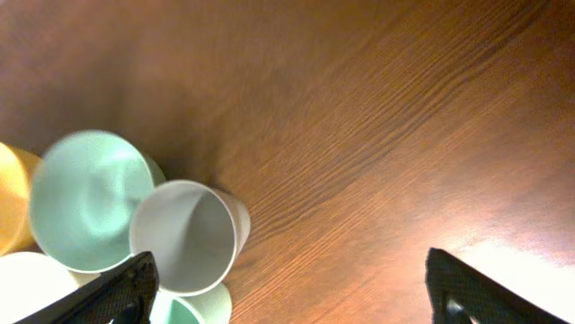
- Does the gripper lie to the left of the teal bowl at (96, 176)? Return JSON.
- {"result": false}
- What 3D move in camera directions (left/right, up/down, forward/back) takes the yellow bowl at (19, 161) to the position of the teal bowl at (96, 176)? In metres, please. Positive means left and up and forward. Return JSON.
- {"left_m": -0.045, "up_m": -0.016, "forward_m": 0.037}
